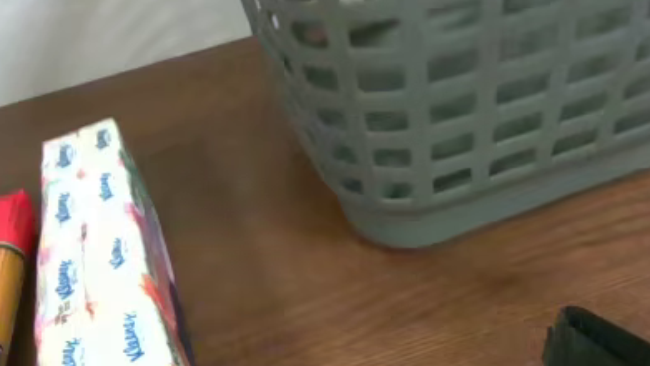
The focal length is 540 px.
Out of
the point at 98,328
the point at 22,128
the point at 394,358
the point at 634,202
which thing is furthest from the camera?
the point at 22,128

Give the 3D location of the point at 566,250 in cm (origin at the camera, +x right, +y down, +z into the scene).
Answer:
(13.1, 3.6, 30.7)

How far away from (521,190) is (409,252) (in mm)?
71

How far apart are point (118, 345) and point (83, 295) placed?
3.8cm

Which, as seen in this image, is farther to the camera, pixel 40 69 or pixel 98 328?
pixel 40 69

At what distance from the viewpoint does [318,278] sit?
31.8 cm

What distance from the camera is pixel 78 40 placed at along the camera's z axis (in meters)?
0.55

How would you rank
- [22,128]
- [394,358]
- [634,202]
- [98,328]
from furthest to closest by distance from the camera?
1. [22,128]
2. [634,202]
3. [394,358]
4. [98,328]

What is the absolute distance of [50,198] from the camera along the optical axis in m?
0.30

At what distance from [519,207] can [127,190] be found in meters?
0.22

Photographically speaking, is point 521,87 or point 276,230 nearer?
point 521,87

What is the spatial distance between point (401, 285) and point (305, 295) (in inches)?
2.12

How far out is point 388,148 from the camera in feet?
0.86

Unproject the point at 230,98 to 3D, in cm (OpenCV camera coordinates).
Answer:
(-8.9, -7.9, 49.9)

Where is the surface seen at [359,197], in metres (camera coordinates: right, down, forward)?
(0.019, 0.007, 0.304)

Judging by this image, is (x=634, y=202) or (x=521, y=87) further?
(x=634, y=202)

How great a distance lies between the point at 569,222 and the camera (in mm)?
323

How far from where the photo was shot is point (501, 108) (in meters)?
0.25

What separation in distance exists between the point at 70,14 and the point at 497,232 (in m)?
0.47

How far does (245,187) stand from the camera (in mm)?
393

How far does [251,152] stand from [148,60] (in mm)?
243

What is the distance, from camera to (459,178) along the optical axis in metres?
0.28

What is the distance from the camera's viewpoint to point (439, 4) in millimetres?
209
